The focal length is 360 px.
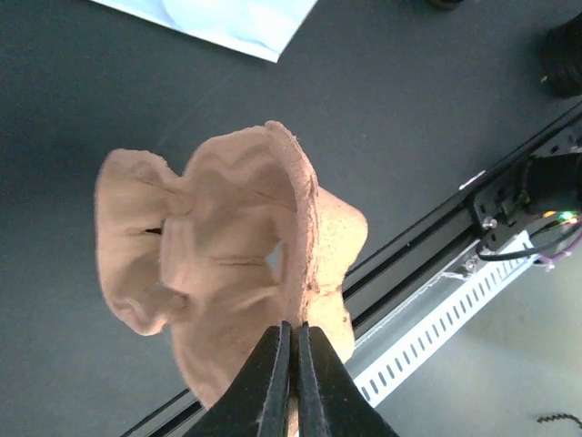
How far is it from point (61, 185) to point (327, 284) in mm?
206

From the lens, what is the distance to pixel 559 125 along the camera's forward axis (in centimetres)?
44.8

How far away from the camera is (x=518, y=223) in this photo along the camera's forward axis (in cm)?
40.5

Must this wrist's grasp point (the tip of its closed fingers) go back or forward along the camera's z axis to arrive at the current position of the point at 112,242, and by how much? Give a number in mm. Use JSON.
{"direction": "forward", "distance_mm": 101}

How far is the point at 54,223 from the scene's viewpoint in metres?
0.231

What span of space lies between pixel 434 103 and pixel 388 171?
9.2 cm

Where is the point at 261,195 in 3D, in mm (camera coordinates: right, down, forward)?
(-12, -10, 135)

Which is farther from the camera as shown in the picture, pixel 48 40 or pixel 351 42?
pixel 351 42

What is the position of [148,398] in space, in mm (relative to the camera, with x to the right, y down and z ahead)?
(-104, 129, 257)

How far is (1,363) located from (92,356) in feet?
0.163

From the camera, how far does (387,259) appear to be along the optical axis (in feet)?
1.124

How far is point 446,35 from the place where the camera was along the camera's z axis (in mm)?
366

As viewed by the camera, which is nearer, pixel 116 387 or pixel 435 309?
pixel 116 387

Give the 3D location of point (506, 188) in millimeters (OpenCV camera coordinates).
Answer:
(238, -37, 393)

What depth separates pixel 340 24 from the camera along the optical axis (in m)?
0.314

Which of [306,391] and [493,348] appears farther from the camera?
[493,348]

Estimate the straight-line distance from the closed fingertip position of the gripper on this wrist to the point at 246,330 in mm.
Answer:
51

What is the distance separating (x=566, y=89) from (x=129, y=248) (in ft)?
1.691

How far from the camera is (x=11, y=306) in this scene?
0.730ft

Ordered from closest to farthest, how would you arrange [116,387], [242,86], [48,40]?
[48,40] → [116,387] → [242,86]

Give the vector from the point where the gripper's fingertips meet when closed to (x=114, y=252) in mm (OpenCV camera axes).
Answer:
(-99, -16, 101)

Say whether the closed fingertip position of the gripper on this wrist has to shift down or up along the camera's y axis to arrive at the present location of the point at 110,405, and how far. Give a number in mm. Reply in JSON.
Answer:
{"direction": "down", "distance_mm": 96}

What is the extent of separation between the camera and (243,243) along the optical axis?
5.91 inches

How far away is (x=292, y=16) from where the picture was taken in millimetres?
232

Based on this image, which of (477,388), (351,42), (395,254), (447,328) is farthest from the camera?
(477,388)

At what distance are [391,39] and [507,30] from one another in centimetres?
17.3

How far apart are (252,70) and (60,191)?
165 mm
